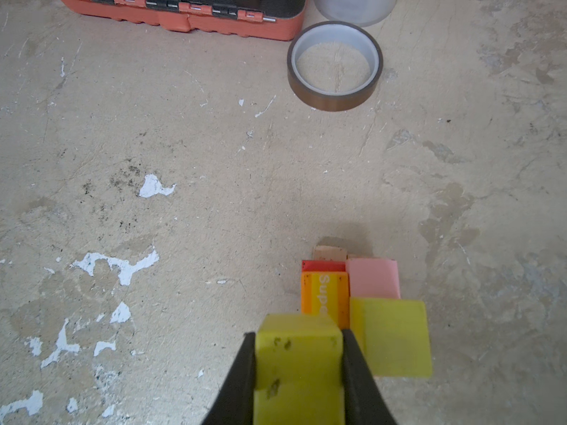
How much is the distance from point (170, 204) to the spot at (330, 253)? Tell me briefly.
Approximately 14.0 cm.

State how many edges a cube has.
A cube has 12 edges.

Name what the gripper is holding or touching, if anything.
A yellow block

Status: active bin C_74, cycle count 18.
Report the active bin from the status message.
C_74

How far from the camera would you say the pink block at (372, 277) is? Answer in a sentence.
The pink block at (372, 277) sits about 14.3 cm away.

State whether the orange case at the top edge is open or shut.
Shut, as far as visible

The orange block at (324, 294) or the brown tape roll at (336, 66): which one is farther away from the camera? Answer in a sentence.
The brown tape roll is deeper.

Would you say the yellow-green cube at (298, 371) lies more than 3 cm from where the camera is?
yes

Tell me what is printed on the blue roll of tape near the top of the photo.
The roll of tape is brown rather than blue, and no printing is visible on it.

